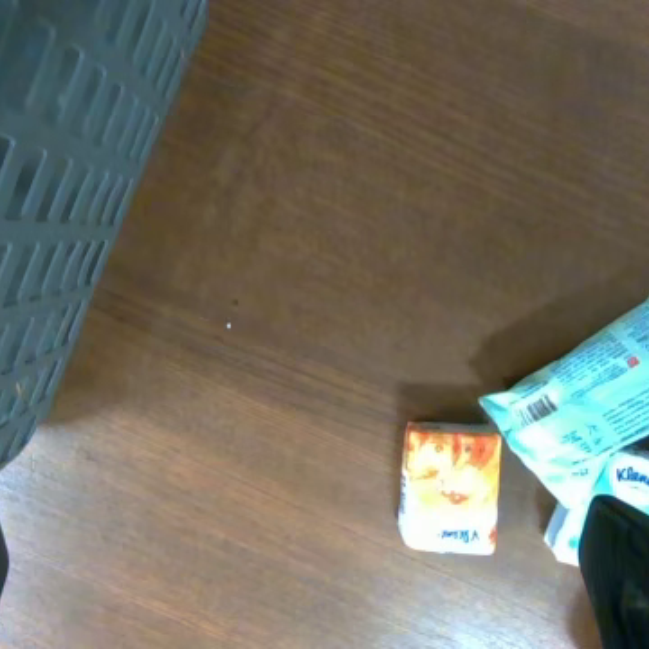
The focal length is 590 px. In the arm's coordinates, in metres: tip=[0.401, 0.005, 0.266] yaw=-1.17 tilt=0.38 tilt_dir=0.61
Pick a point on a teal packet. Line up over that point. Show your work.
Teal packet: pixel (639, 381)
Where the gripper would land: (335, 343)
Offset right in the image ≈ 0.166 m
Offset up in the image ≈ -0.013 m
Image right, in the arm's axes = (cos(yaw), sin(yaw)) = (cos(-1.17), sin(-1.17)) = (0.390, -0.921)
Image up, in the arm's axes = (-sin(yaw), cos(yaw)) = (0.921, 0.390)
Move = offset right · image right + offset up · image up = 0.166 · (0.390, -0.921) + (-0.013) · (0.921, 0.390) = (0.053, -0.158) m
Goal = tip + move = (0.401, 0.005) + (0.053, -0.158) = (0.454, -0.153) m
Distance to move = √(0.053² + (-0.158)²) = 0.167 m
Lined up before moving (within 0.02 m)? 0.167 ≥ 0.02, so no
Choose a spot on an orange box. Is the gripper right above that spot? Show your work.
Orange box: pixel (449, 476)
Where the gripper would land: (335, 343)
Offset right in the image ≈ 0.068 m
Offset up in the image ≈ -0.075 m
Image right, in the arm's axes = (cos(yaw), sin(yaw)) = (cos(-1.17), sin(-1.17)) = (0.390, -0.921)
Image up, in the arm's axes = (-sin(yaw), cos(yaw)) = (0.921, 0.390)
Move = offset right · image right + offset up · image up = 0.068 · (0.390, -0.921) + (-0.075) · (0.921, 0.390) = (-0.043, -0.092) m
Goal = tip + move = (0.401, 0.005) + (-0.043, -0.092) = (0.358, -0.087) m
Distance to move = √((-0.043)² + (-0.092)²) = 0.102 m
Lined up (within 0.02 m)? 0.102 ≥ 0.02, so no
